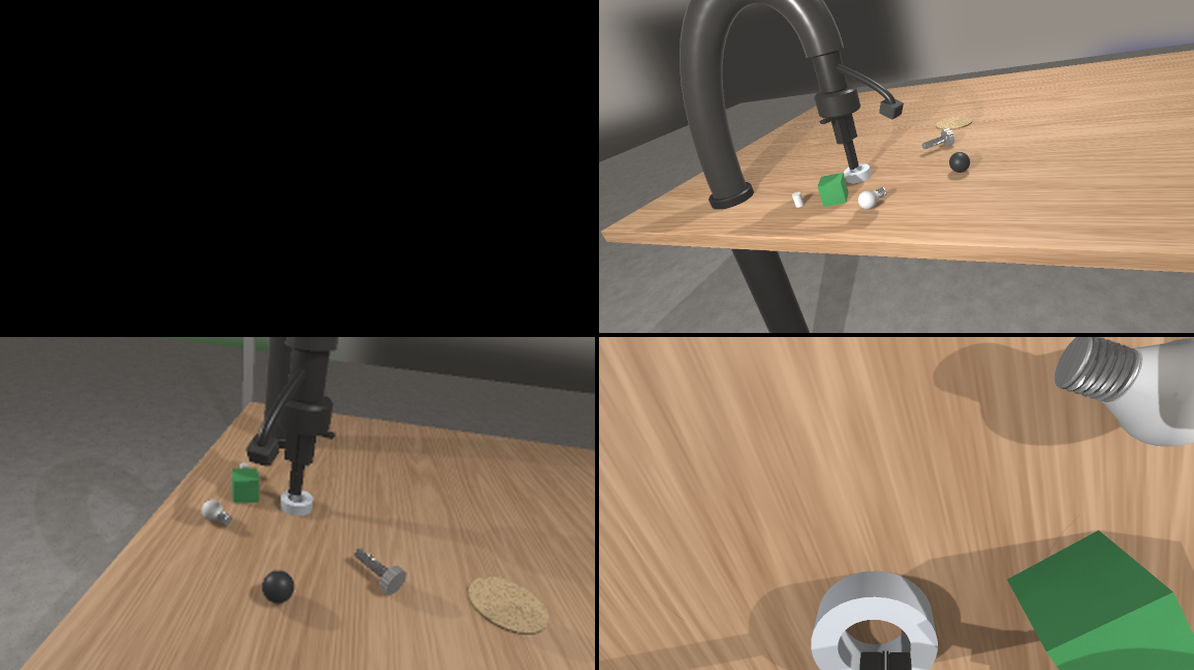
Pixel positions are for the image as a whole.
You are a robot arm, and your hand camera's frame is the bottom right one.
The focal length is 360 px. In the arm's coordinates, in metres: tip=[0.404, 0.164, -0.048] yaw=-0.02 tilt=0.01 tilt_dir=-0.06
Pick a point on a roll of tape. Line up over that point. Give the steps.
Roll of tape: at (872, 603)
Spot straight below the gripper: (885, 620)
Error right in the picture: about -0.005 m
Error up in the picture: about 0.025 m
Picture right, in the arm's axes = (cos(yaw), sin(yaw)) = (cos(-0.02), sin(-0.02)) = (1.000, -0.020)
Picture up, in the arm's axes = (-sin(yaw), cos(yaw)) = (0.020, 1.000)
Move = error right * picture right + error up * picture up = -0.005 * (1.000, -0.020) + 0.025 * (0.020, 1.000) = (-0.005, 0.025) m
Target = tip + move = (0.404, 0.164) + (-0.005, 0.025) = (0.399, 0.189) m
Distance to move = sqrt((-0.005)^2 + 0.025^2) = 0.025 m
Lined up before the move (within 0.02 m)? 0.025 >= 0.02, so no
